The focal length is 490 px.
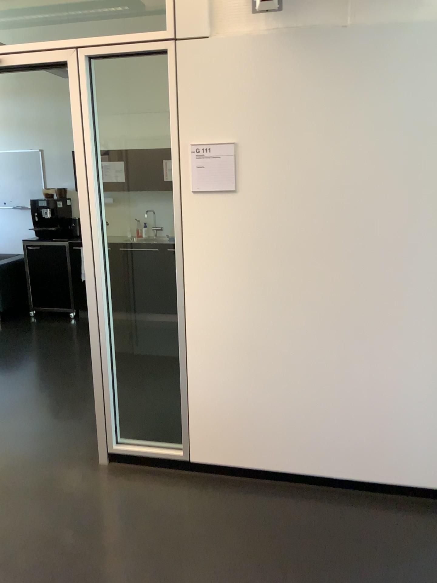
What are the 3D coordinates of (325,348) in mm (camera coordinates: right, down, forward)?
(516, 303, 2326)

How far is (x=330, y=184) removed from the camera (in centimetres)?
216

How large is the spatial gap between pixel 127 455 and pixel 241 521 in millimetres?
774

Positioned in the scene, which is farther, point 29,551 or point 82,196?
point 82,196

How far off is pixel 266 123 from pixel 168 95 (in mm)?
467

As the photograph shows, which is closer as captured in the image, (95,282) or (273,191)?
(273,191)

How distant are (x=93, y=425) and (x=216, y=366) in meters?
1.03

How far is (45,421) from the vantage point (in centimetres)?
317

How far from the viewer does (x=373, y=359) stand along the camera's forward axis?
7.50ft

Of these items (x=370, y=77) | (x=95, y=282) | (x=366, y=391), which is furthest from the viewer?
(x=95, y=282)

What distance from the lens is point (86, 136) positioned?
7.56 ft

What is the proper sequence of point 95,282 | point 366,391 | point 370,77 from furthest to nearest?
point 95,282
point 366,391
point 370,77

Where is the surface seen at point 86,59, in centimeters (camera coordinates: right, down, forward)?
(-62, -106, 229)

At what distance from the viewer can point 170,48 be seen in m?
2.17

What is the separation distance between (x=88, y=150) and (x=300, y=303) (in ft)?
4.06

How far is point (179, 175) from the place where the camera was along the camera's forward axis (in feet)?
7.54

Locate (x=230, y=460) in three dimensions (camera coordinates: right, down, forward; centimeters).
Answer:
(7, 92, 257)

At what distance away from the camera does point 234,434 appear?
2533 millimetres

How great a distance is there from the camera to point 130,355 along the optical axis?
4.39m

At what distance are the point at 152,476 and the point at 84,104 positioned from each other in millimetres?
1902

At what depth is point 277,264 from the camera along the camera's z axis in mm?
2285

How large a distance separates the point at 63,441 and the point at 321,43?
2.54 metres
